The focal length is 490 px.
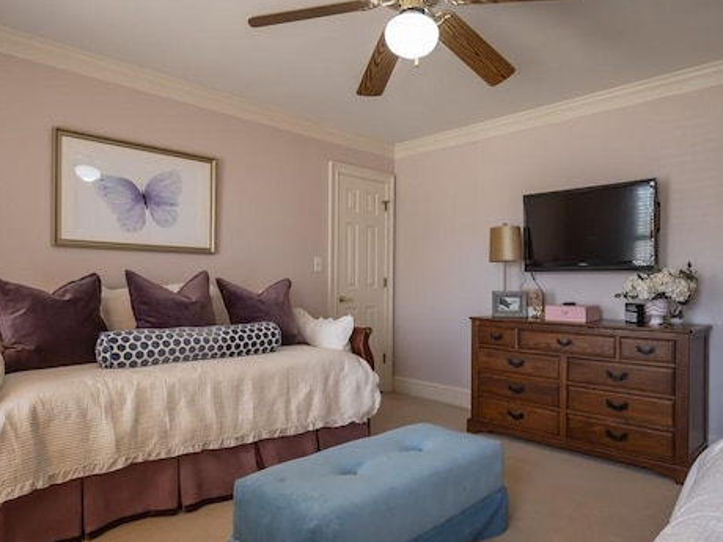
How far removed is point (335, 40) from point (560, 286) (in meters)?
2.33

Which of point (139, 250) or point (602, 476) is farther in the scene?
point (139, 250)

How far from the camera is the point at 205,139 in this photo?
3.55m

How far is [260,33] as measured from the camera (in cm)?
266

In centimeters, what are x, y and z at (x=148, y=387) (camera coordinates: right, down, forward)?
(-97, 53, 225)

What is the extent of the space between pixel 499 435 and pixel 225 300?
6.88 feet

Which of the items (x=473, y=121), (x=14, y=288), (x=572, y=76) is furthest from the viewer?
(x=473, y=121)

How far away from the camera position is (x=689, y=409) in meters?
2.56

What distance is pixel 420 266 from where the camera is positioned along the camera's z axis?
4.56m

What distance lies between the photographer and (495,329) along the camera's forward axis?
336 cm

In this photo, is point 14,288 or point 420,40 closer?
point 420,40

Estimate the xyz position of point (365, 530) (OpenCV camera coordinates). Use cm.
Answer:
(1, 79, 145)

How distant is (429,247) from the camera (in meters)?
4.50

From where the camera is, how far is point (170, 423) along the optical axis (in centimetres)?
227

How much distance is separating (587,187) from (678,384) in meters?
1.45

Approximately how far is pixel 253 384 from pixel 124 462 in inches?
26.0

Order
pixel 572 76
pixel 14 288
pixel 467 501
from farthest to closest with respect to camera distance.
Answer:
pixel 572 76 > pixel 14 288 > pixel 467 501

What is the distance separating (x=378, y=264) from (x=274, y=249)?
3.69 feet

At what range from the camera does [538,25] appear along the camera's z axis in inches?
97.5

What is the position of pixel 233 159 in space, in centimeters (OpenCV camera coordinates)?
(-95, -83, 370)

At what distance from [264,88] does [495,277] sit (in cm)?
228

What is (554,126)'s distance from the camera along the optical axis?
3665mm

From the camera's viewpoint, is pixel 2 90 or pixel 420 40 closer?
pixel 420 40
